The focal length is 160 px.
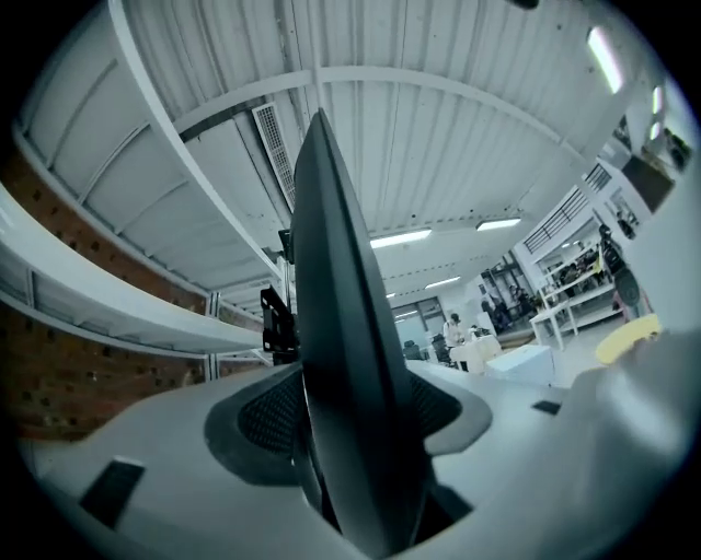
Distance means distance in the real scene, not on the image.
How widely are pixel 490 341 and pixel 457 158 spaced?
3552 millimetres

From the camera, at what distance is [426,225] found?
259.4cm

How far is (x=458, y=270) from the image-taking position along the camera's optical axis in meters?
4.967

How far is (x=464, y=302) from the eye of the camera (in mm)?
5479

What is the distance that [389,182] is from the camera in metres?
1.726

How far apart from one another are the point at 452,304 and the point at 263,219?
631.4cm

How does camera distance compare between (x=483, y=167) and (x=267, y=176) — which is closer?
(x=267, y=176)

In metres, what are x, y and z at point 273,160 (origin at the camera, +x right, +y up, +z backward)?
(-0.575, 0.889, -0.990)

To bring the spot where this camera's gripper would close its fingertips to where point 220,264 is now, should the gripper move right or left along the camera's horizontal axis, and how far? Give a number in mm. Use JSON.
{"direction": "left", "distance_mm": 742}

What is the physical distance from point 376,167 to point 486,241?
12.486 feet

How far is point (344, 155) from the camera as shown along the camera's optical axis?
1363 mm

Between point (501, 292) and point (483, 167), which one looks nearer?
point (483, 167)

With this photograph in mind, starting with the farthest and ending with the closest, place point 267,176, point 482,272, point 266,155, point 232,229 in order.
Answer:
point 482,272 → point 267,176 → point 266,155 → point 232,229

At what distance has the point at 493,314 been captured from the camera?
511.7cm

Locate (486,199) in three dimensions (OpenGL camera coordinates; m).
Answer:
(2.319, 1.391, -2.190)

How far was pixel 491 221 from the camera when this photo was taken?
213.4 centimetres

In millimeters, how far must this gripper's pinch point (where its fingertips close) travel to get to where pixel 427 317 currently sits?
6176

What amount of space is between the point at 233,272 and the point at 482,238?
4.759 m

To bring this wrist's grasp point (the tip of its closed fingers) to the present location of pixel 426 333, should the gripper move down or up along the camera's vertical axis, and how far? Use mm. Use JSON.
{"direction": "down", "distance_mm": 1774}

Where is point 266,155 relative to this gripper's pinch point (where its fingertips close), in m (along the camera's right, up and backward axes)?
(-0.637, 0.982, -0.863)

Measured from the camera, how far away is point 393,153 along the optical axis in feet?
4.635

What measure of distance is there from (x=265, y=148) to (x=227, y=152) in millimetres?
276

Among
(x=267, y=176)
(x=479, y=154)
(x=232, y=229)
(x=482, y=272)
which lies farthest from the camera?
(x=482, y=272)

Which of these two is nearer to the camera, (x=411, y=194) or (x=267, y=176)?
(x=267, y=176)

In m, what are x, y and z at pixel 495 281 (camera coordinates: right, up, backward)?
(5.980, -0.049, -5.574)

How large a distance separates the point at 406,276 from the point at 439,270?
3.818 ft

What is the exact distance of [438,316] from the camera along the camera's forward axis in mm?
5492
